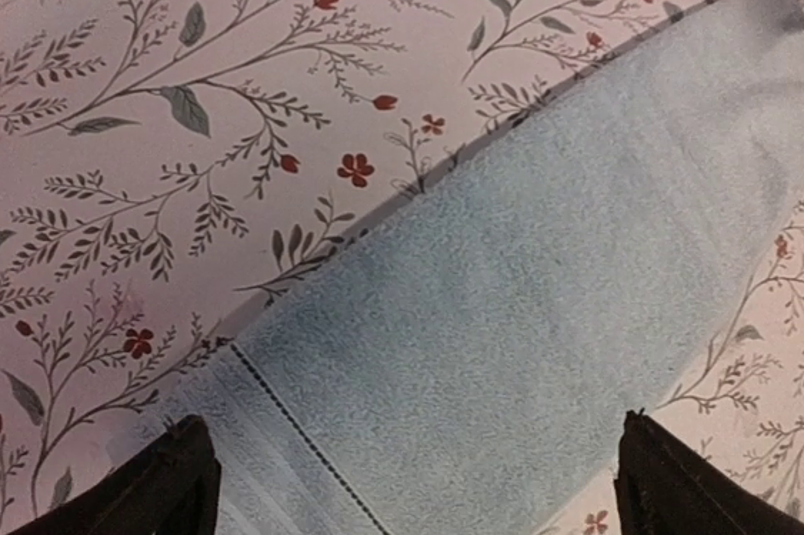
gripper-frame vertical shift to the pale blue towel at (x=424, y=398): 2.9 inches down.
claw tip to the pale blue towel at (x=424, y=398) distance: 4.3 inches.
